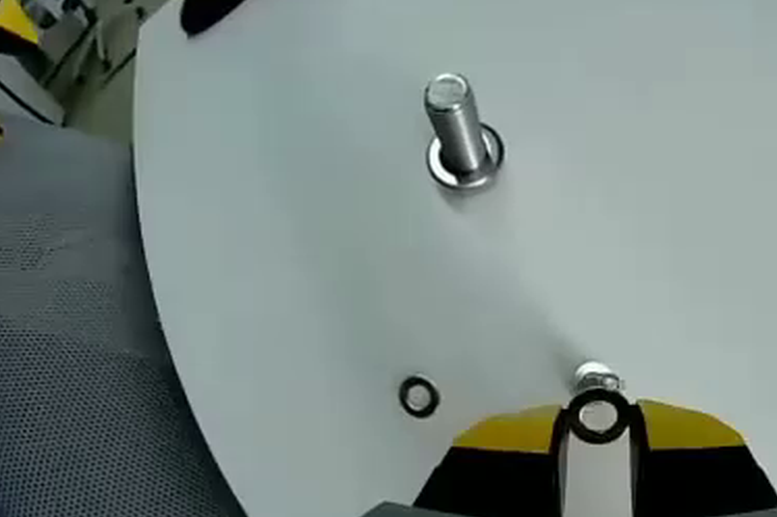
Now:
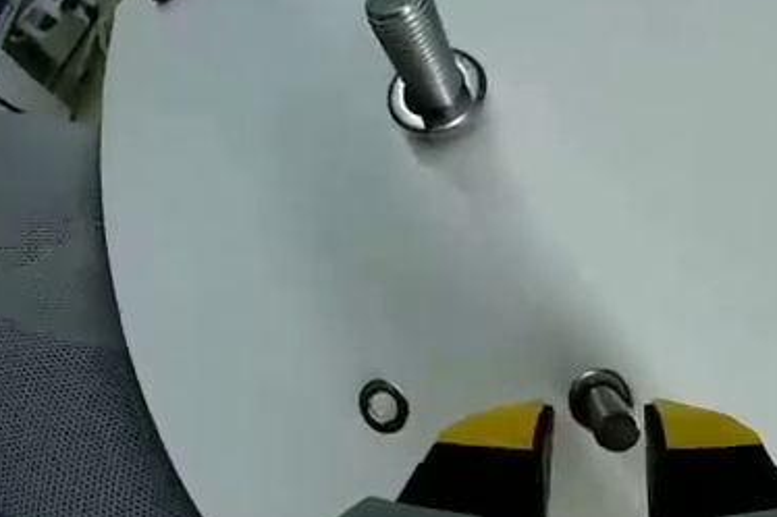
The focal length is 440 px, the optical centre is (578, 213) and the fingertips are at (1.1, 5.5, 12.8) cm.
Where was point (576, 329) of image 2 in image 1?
[580, 340]
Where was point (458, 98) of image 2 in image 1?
[482, 163]
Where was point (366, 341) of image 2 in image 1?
[404, 346]
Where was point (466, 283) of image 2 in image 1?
[488, 304]
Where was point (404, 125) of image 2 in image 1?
[437, 180]
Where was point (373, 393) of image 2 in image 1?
[410, 386]
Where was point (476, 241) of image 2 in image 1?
[496, 275]
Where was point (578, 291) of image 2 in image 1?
[578, 312]
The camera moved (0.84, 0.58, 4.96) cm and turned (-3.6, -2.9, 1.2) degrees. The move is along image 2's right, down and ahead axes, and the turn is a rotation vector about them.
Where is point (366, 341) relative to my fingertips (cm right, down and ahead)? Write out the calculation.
Same point in image 1: (404, 346)
Lens distortion: too large to triangulate
Depth by eye ~ 13.9 cm
Right of the camera ~ -7.5 cm
Down from the camera ~ 4.6 cm
From the fingertips = (right, down, depth) - fingertips = (-7.5, 4.6, 13.9) - (1.1, 5.5, 12.8) = (-8.6, -0.9, 1.1) cm
Is that point where the fingertips would close? no
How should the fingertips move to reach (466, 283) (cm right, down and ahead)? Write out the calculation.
Same point in image 1: (488, 304)
Lens distortion: small
With the camera's turn undone = (488, 304) rotated by (3.6, 2.9, -1.2) degrees = (513, 276)
Shift in x = 513 - 466 = 47 px
Pixels from centre = 513 - 578 = -65 px
Depth = (focal length * move right - pixels from centre * move ahead) / shift = (440 * 0.84 - (-65) * 4.96) / 47 = (369.6 - (-322.4)) / 47 = 692 / 47 = 14.7 cm
Right of the camera ~ -3.9 cm
Down from the camera ~ 2.4 cm
From the fingertips = (right, down, depth) - fingertips = (-3.9, 2.4, 14.7) - (1.1, 5.5, 12.8) = (-5.0, -3.1, 1.9) cm
Is that point where the fingertips would close? no
